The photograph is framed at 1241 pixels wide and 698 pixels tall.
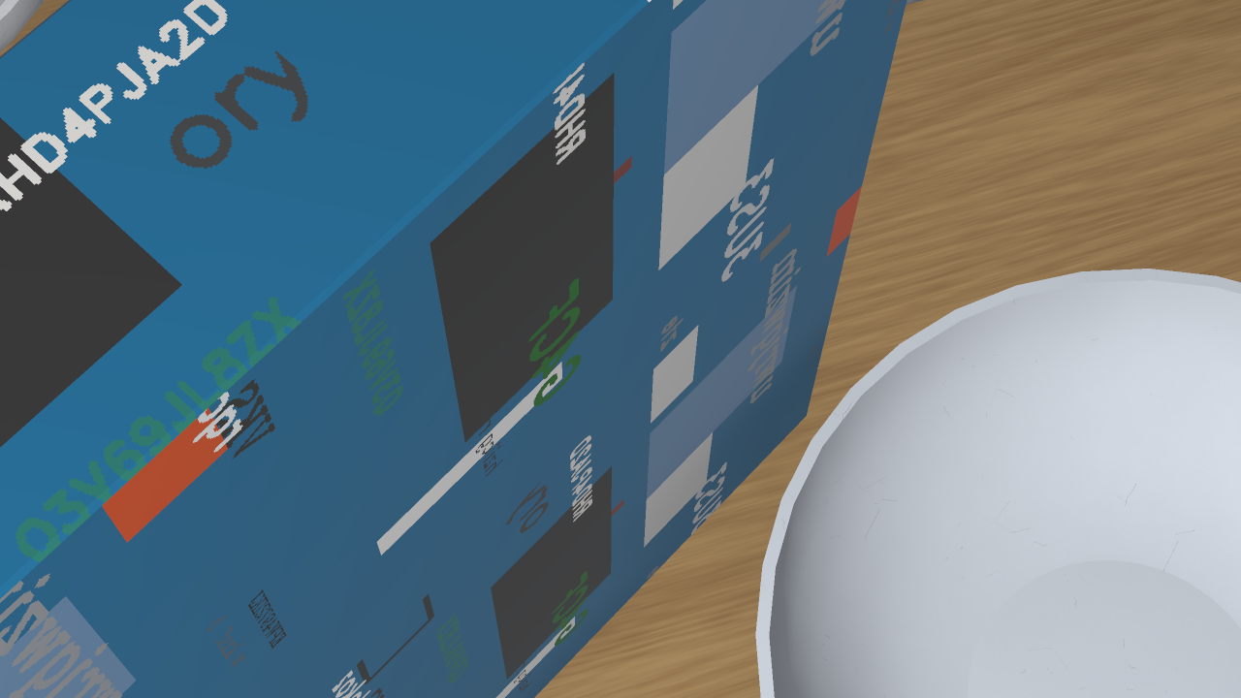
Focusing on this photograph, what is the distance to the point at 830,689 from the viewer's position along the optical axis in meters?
0.499

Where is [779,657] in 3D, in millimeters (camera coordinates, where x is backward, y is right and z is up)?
(-481, 36, -71)

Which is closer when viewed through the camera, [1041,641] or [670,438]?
[670,438]

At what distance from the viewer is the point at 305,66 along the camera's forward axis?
0.269m

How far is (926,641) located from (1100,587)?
4.7 cm

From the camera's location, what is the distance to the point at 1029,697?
51.7 cm

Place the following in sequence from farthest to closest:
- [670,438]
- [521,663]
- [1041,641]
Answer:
[1041,641]
[521,663]
[670,438]

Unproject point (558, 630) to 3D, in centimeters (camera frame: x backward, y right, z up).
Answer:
(-49.0, -1.4, -6.6)

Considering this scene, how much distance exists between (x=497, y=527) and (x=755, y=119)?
95 mm

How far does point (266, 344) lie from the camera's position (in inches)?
10.01

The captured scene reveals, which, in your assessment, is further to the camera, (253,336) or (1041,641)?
(1041,641)

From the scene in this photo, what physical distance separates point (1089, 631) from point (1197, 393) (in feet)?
0.214

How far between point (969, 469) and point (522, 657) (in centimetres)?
12.6

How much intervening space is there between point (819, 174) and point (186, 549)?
16.5 centimetres

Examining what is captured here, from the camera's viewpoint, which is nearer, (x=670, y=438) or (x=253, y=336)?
(x=253, y=336)

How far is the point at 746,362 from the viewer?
0.455 metres

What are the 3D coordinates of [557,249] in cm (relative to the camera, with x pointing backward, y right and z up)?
(-31.1, -0.9, 1.5)

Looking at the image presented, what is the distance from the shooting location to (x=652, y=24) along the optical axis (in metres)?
0.281

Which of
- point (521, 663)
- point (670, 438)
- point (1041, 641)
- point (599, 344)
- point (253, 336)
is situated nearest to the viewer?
point (253, 336)

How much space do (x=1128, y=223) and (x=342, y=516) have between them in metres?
0.319

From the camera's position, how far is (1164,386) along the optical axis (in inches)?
20.69

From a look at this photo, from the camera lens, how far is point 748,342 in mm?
445

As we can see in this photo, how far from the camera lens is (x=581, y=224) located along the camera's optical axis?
312 mm
